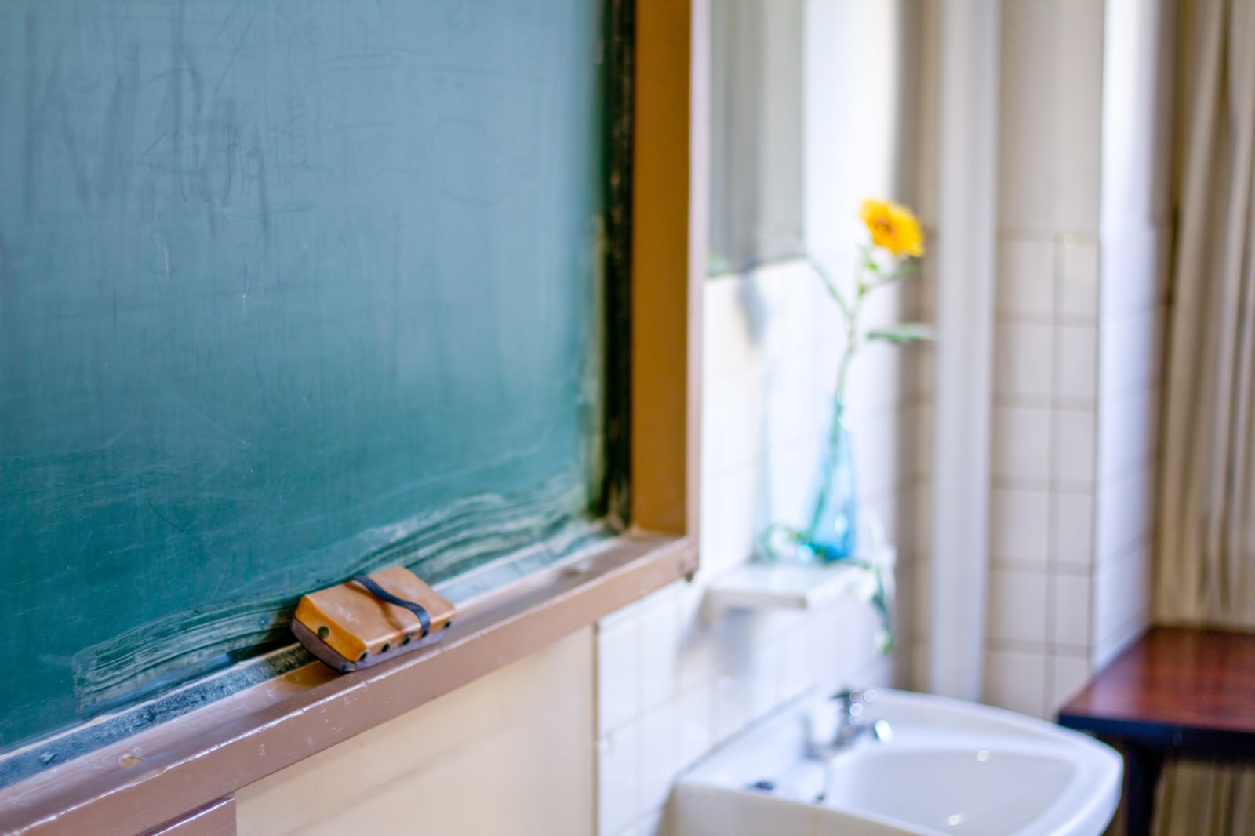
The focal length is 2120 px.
Please report the distance between the lens and the white shelf.
(A) 86 centimetres (B) 336 centimetres (C) 136 centimetres (D) 214 centimetres
D
Please report the distance between the lens and the blue glass vase.
(A) 401 centimetres (B) 226 centimetres
B
Please report the distance between the lens and the sink basin.
(A) 228 centimetres (B) 116 centimetres (C) 446 centimetres
A
Please report the distance between the lens and the chrome faucet.
(A) 138 centimetres (B) 228 centimetres (C) 83 centimetres (D) 50 centimetres
B
Please report the distance between the lens and the wooden eraser.
(A) 348 centimetres (B) 238 centimetres (C) 111 centimetres (D) 163 centimetres
D
Please report the distance between the lens and pixel <98, 713>.
(A) 102 centimetres (B) 150 centimetres (C) 218 centimetres
B
Which is farther away in this picture, pixel <1192, 24> or pixel <96, 261>?
(A) pixel <1192, 24> (B) pixel <96, 261>
A
Estimate how far from the lens pixel <363, 467> is.
(A) 241 centimetres (B) 117 centimetres (C) 82 centimetres (D) 168 centimetres
D
